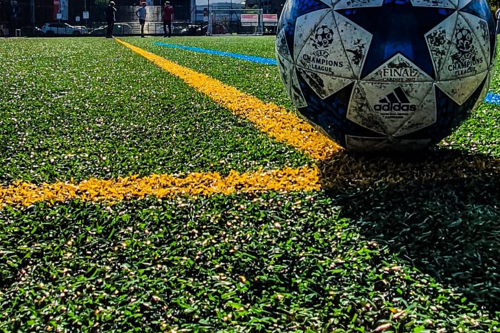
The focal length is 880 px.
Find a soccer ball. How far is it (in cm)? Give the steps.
Location: (386, 45)
Edges: (280, 65), (494, 24)
Span in the image = sqrt((494 - 280)^2 + (65 - 24)^2) = 218 px
Actual span ≈ 22.0 cm
Depth = focal length * actual span / span in the image = 880 * 22.0 / 218 = 88.8 cm
